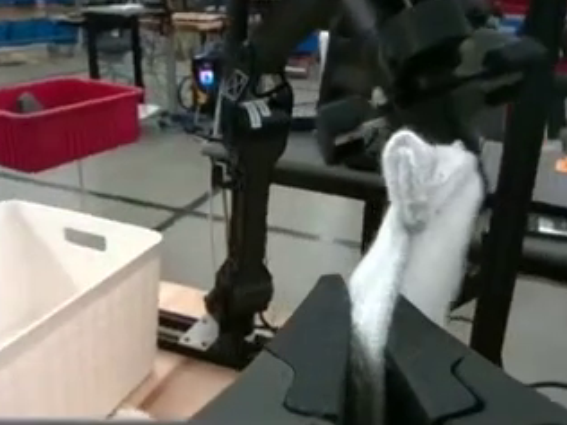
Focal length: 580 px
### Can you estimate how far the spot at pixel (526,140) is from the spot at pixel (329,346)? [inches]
23.7

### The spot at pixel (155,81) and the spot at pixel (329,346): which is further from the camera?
spot at pixel (155,81)

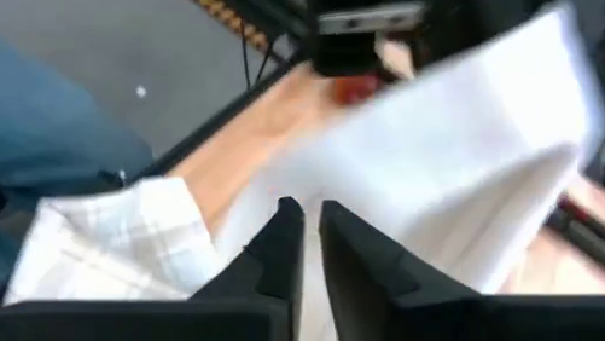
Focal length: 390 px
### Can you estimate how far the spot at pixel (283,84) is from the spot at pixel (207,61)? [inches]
43.8

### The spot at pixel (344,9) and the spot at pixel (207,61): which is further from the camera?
spot at pixel (207,61)

